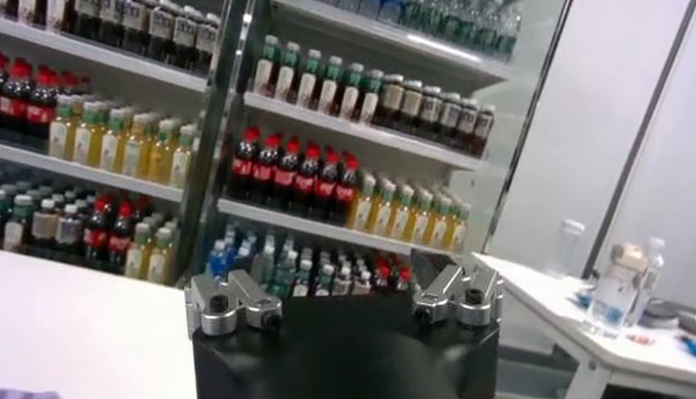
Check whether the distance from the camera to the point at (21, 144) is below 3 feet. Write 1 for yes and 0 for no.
0
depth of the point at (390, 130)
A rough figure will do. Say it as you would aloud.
four feet
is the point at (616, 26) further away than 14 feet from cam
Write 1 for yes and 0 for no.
0
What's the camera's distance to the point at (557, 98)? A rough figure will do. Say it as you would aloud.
six feet
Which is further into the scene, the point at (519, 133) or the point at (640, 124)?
the point at (640, 124)
